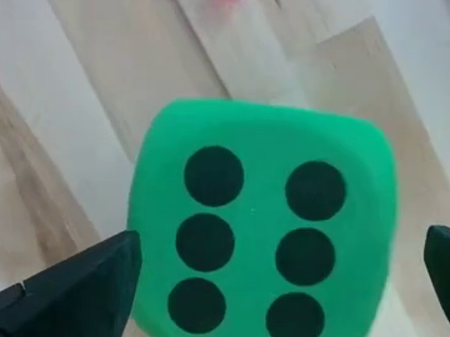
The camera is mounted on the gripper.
Prompt: How far away does the green die at pixel (263, 210) sit from the point where this was shot (centimetres)?
Response: approximately 11.3 centimeters

Prompt: The green die at pixel (263, 210), left or right of the fingertips, and how much (centimetres)?
Response: left 0.8 centimeters

